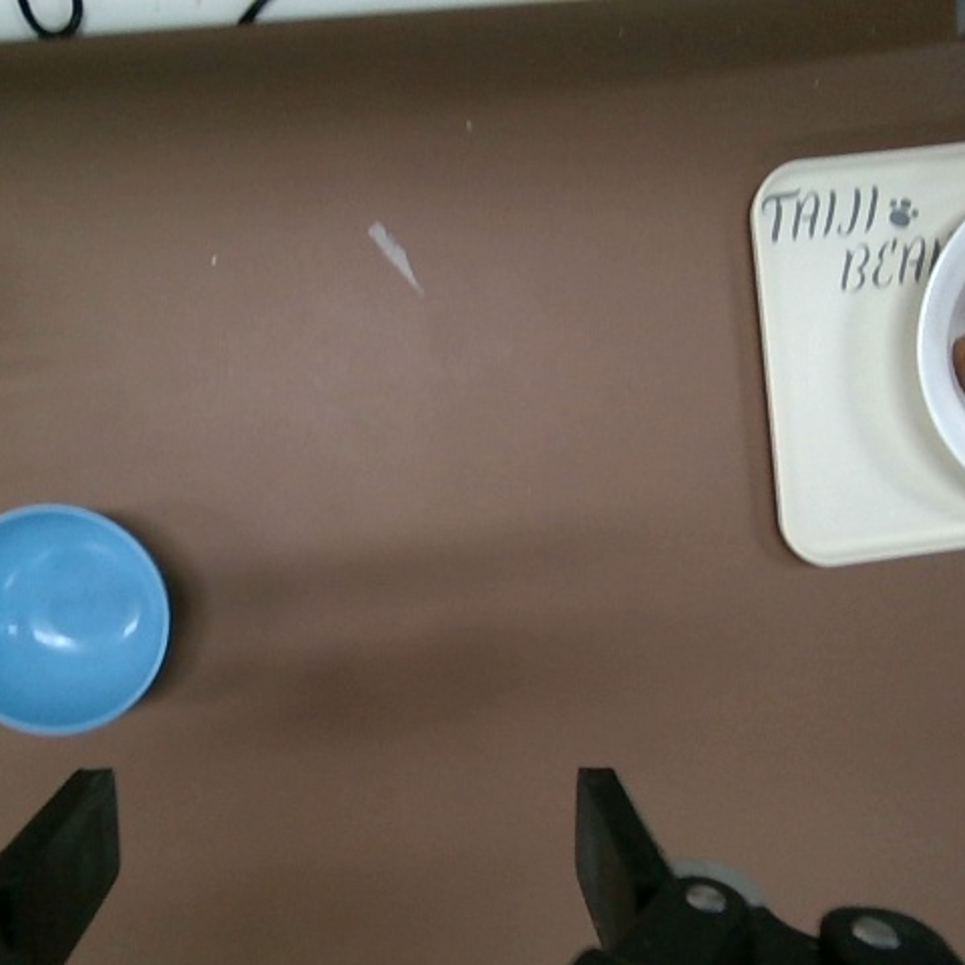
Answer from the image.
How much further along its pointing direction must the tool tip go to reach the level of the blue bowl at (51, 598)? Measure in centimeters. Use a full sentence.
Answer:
Ignoring sideways offset, the blue bowl at (51, 598) is ahead of the fingertips along the tool axis by 31.8 centimeters.
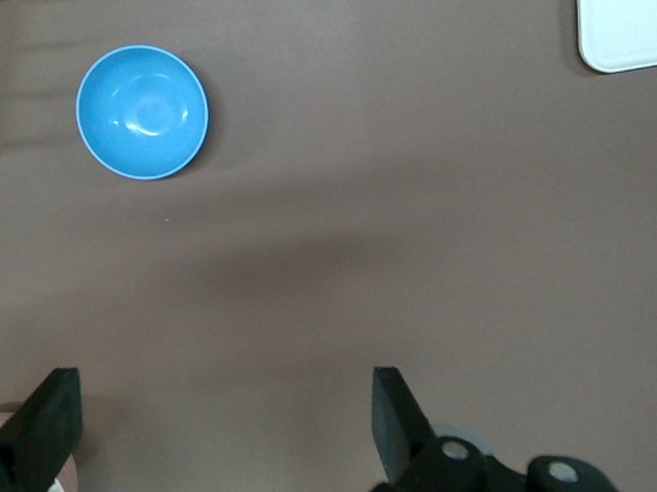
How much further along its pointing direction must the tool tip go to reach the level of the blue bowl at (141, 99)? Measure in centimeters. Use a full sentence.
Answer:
Ignoring sideways offset, the blue bowl at (141, 99) is ahead of the fingertips along the tool axis by 38.0 centimeters.
